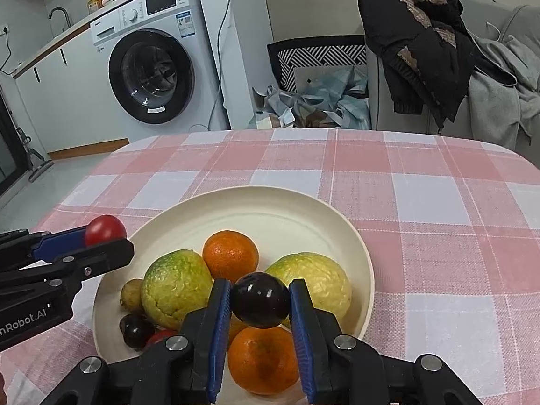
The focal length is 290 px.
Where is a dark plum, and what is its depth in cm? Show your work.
Position in the image: (259, 299)
Edges: (260, 272), (260, 328)
Apparent span = 328 - 272 = 56 px
Actual span ~ 2.3 cm
Depth = focal length * actual span / apparent span = 290 * 2.3 / 56 = 11.9 cm
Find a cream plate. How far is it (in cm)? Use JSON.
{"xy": [285, 221], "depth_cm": 23.5}
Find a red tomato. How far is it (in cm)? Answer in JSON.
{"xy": [106, 227], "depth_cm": 17.1}
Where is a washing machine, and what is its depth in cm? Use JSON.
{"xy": [145, 40], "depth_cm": 98.7}
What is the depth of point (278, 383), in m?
0.126
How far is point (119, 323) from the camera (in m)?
0.171
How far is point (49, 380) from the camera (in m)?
0.157
